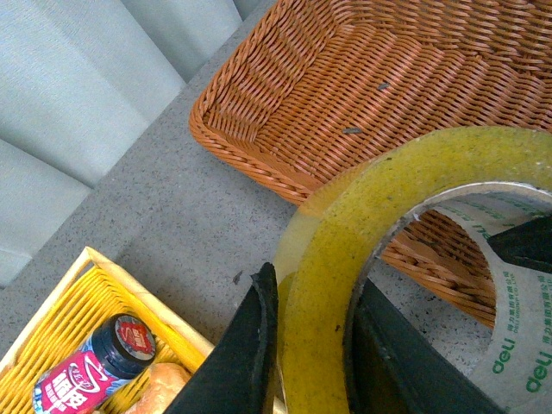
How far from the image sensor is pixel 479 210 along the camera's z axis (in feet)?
0.375

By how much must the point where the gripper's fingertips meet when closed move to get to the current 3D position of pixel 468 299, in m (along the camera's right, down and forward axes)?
(0.092, 0.028, 0.079)

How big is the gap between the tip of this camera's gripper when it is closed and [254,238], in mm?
204

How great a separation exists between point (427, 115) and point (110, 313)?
1.037 feet

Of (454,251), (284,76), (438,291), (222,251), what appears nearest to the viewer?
(438,291)

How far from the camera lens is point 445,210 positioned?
0.130 meters

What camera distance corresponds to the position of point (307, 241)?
0.079 meters

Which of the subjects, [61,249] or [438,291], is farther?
[61,249]

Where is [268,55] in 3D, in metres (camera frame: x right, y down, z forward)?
(-0.007, -0.147, 0.321)

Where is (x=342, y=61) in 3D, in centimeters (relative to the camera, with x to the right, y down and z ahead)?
(6.6, -14.8, 33.6)

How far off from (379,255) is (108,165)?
0.391 metres

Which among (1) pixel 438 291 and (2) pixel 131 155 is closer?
(1) pixel 438 291

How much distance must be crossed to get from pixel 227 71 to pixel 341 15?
0.143 meters

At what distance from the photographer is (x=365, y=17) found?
34.4 cm

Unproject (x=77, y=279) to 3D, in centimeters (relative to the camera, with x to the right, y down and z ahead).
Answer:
(-16.0, 5.4, 27.6)

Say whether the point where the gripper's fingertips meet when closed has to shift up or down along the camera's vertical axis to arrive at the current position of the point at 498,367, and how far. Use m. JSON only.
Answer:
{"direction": "down", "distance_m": 0.039}

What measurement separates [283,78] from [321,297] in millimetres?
299

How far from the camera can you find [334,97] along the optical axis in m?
0.323

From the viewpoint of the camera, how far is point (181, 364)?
26.7cm

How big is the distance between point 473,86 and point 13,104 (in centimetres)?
39.2

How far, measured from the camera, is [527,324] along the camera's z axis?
12.1 cm

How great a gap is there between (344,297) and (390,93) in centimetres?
27.6

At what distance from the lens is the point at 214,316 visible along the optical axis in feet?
0.943

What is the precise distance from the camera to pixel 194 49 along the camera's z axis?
1.373 ft

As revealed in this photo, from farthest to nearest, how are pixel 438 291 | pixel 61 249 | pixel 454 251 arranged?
pixel 61 249, pixel 454 251, pixel 438 291

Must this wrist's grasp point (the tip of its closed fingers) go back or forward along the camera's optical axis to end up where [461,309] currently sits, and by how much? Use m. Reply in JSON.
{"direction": "forward", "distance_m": 0.079}

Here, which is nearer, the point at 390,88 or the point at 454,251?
the point at 454,251
